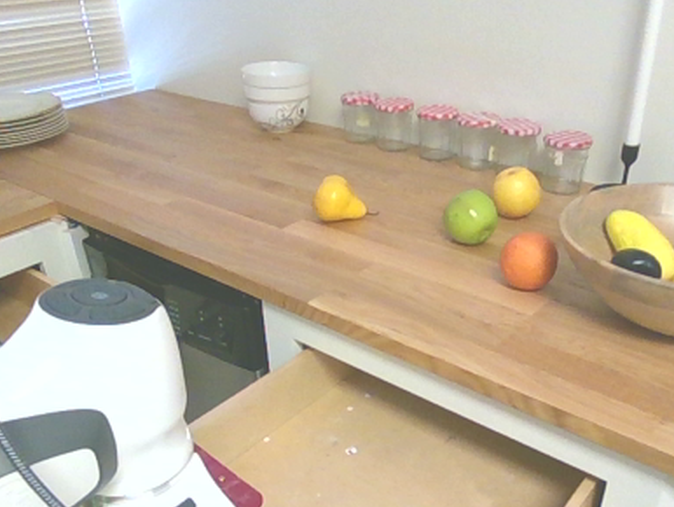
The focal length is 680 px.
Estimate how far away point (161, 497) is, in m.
0.464
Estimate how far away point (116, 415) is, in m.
0.414
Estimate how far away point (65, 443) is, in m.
0.381
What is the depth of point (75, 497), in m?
0.398
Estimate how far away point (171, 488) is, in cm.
46.8
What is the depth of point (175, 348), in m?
0.439
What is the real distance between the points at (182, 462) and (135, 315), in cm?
12.0
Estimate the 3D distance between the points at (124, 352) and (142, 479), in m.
0.099
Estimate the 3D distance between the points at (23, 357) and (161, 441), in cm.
10.5
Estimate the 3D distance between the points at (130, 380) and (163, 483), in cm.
8.9
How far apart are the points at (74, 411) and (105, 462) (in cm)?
3.8
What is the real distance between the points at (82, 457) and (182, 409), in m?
0.079
